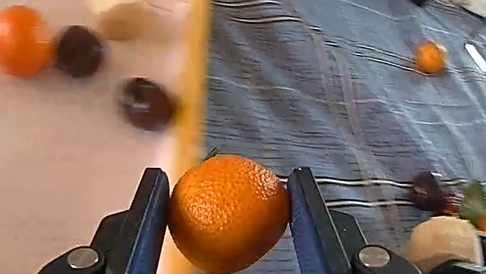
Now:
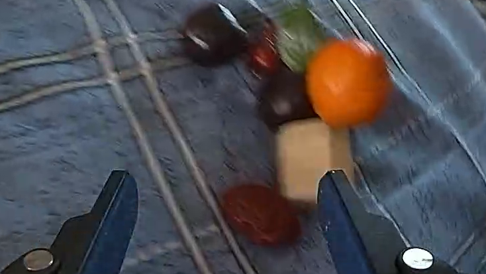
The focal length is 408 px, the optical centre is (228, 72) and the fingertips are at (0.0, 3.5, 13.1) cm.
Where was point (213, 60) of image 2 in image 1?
[424, 206]
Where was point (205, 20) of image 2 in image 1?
[426, 182]
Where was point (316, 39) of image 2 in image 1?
[483, 207]
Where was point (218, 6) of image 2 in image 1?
[432, 174]
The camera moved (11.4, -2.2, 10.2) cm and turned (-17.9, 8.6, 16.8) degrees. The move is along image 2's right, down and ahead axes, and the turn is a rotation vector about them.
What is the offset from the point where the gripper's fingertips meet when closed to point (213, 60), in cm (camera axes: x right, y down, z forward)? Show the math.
In image 1: (424, 206)
Lens distortion: too large to triangulate
Estimated depth ≈ 17.7 cm
Right of the camera = (x − centre x) × depth / focal length = (213 − 228) × 17.7 / 408 = -0.7 cm
Down from the camera = (y − centre y) × depth / focal length = (60 − 72) × 17.7 / 408 = -0.5 cm
Offset = (right, down, depth) − fingertips = (-0.7, -0.5, 17.7) − (0.0, 3.5, 13.1) = (-0.7, -4.0, 4.6) cm
Between the fingers? no
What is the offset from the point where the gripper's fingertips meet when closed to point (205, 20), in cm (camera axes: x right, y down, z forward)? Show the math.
In image 1: (426, 182)
Lens distortion: too large to triangulate
Estimated depth ≈ 17.6 cm
Right of the camera = (x − centre x) × depth / focal length = (205 − 228) × 17.6 / 408 = -1.0 cm
Down from the camera = (y − centre y) × depth / focal length = (20 − 72) × 17.6 / 408 = -2.2 cm
Offset = (right, down, depth) − fingertips = (-1.0, -2.2, 17.6) − (0.0, 3.5, 13.1) = (-1.0, -5.7, 4.5) cm
Between the fingers? no
